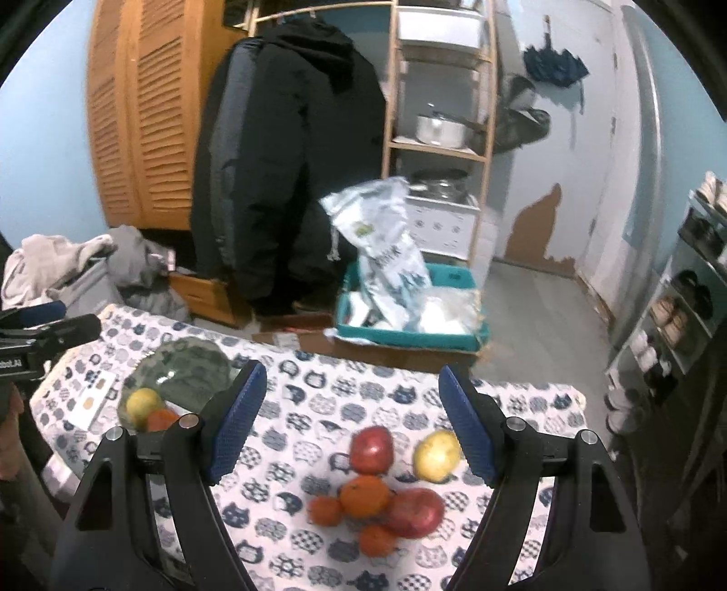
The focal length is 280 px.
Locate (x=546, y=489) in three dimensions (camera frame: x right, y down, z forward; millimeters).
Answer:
(299, 299, 271)

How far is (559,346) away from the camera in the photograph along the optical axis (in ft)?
3.32

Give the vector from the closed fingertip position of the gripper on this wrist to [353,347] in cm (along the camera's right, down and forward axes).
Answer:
(0.3, 8.4, 50.5)

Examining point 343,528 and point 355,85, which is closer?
point 343,528

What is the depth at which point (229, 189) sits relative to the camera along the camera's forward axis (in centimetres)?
61.5

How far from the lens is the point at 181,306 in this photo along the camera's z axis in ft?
3.33

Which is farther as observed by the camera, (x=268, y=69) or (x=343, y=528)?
(x=268, y=69)

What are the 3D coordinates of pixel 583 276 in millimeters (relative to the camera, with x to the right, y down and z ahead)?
(1536, -119, 1385)

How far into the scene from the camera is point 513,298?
4.258 feet

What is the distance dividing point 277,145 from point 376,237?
0.32 m

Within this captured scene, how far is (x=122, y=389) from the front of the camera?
0.37 meters

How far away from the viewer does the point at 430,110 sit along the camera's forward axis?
840mm

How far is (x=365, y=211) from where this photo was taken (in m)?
0.61

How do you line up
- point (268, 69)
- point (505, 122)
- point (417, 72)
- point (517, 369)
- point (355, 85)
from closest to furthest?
point (268, 69) < point (505, 122) < point (355, 85) < point (417, 72) < point (517, 369)

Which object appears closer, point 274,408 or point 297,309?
point 274,408

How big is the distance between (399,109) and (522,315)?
1080 mm

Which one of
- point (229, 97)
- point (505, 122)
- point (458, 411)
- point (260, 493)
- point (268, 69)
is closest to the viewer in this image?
point (458, 411)

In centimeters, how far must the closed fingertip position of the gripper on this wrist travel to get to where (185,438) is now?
8.3

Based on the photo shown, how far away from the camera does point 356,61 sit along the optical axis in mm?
676

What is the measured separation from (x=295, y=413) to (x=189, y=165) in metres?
0.76

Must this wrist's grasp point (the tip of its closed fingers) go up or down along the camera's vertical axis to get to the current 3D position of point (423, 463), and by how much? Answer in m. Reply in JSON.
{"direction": "down", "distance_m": 0.186}

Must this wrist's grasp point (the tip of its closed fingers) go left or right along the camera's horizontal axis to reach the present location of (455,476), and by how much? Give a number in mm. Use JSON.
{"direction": "right", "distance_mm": 153}

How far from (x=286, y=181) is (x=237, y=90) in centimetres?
29.2

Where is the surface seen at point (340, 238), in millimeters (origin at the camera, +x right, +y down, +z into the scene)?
(-26, -130, 645)

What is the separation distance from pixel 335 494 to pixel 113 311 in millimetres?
709

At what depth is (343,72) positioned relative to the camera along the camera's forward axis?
2.067 feet

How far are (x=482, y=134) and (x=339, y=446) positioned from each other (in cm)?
91.3
